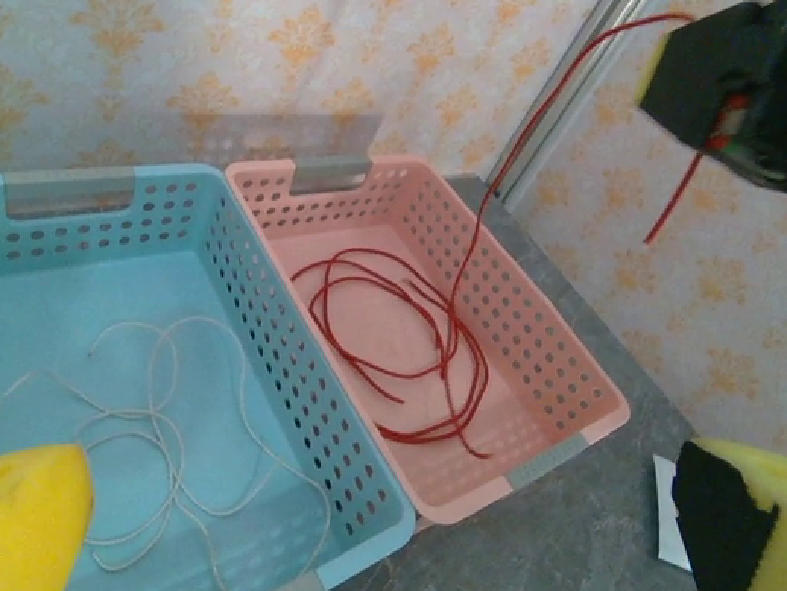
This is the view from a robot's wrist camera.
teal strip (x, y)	Not in view.
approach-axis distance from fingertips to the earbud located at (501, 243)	Not in this picture.
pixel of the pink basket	(538, 325)
